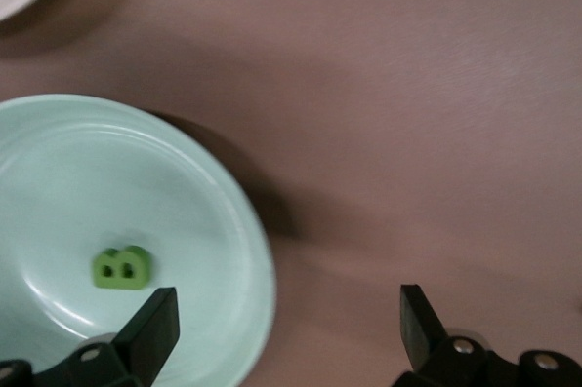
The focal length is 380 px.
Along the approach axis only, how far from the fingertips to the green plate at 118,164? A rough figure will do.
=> 5 centimetres.
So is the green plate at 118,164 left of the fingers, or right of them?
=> Left.
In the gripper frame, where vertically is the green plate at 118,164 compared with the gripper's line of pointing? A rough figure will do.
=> 5 centimetres up relative to the gripper axis.
